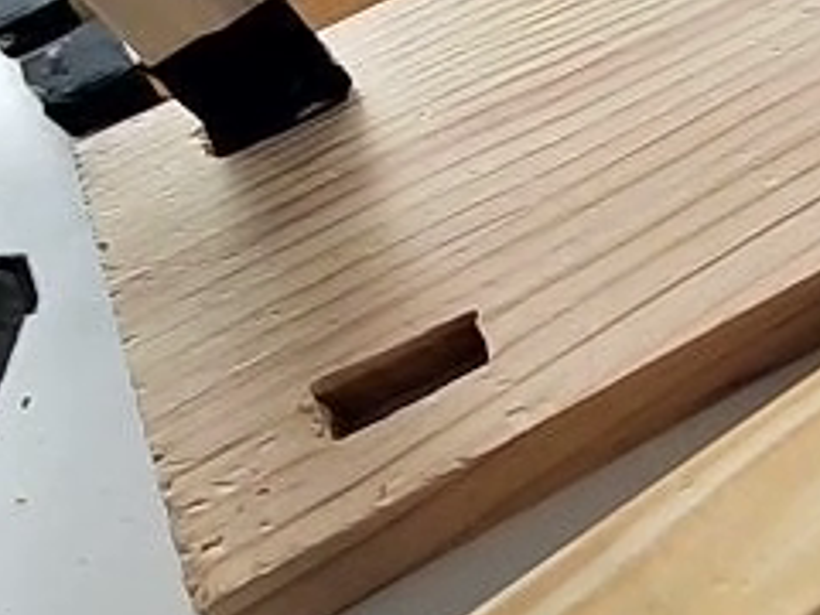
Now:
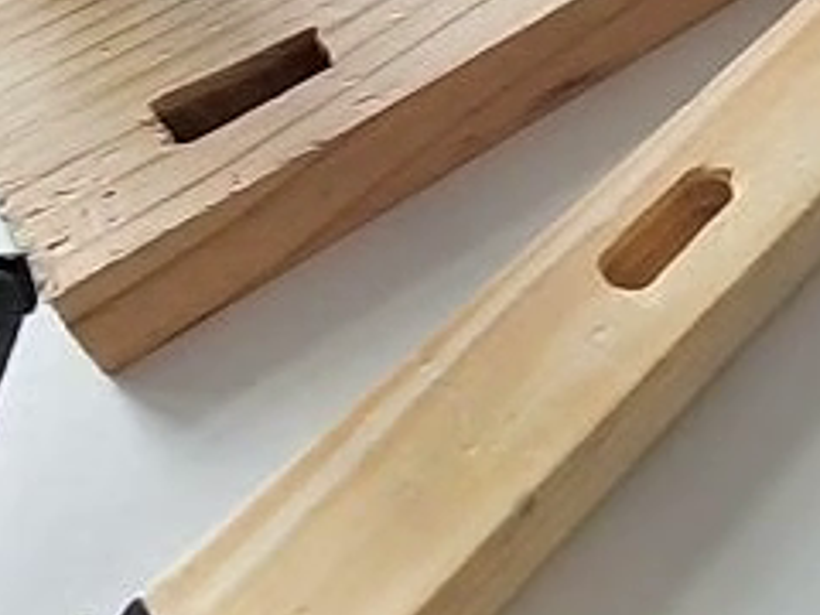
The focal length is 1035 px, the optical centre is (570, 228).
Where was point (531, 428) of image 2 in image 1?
[780, 575]
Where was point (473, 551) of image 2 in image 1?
out of view
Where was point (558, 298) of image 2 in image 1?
out of view
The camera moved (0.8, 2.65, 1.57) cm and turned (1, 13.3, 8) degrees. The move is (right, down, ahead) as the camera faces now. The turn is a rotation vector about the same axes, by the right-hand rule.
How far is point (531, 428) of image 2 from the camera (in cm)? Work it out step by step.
In image 1: (780, 575)
Lens distortion: small
Without the rotation = (780, 575) rotated by (-1, -13.3, -8) degrees = (585, 571)
Shift in y = 571 − 428 = 143 px
Pixels from centre = 571 − 228 = 343 px
Depth = (focal length × move down − pixels from centre × move ahead) ÷ shift = (1035 × 2.65 − 343 × 1.57) ÷ 143 = (2742.75 − 538.51) ÷ 143 = 2204.24 ÷ 143 = 15.4 cm
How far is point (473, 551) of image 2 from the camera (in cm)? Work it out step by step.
In image 1: out of view, so can't triangulate
Depth ≈ 14.4 cm
